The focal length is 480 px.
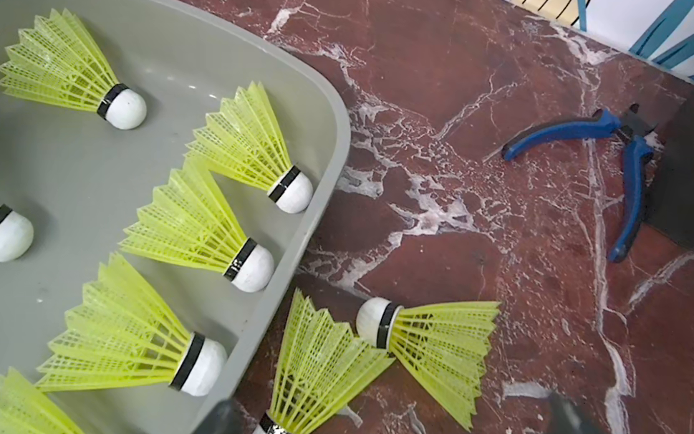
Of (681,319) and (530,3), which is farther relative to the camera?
(530,3)

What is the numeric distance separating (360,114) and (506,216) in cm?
13.6

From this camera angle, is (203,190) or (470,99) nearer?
(203,190)

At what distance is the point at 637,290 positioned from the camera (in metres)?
0.335

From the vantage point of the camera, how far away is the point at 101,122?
1.155 ft

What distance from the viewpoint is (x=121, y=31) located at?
14.07 inches

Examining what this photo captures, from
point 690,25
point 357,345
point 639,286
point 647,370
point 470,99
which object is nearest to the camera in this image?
point 357,345

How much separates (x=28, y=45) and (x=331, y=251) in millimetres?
224

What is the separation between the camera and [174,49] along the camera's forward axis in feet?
1.162

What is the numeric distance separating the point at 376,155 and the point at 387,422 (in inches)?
6.75

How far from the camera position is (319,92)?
1.014 feet

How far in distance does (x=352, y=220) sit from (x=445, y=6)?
25.0 cm

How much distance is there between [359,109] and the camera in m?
0.385

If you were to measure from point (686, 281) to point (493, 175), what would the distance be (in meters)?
0.157

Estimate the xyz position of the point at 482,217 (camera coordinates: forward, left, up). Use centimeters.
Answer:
(35.0, -10.1, 0.1)

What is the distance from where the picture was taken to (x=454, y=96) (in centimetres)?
40.2

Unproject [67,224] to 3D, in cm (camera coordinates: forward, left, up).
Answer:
(31.7, 17.0, -0.2)

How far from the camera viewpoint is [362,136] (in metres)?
0.373

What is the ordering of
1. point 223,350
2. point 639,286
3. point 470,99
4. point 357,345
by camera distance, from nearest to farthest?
point 357,345, point 223,350, point 639,286, point 470,99

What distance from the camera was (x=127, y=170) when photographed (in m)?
0.337

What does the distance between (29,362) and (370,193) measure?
0.700ft

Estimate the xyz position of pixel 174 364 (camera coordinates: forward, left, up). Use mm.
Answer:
(260, 84, -66)

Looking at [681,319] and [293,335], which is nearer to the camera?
[293,335]
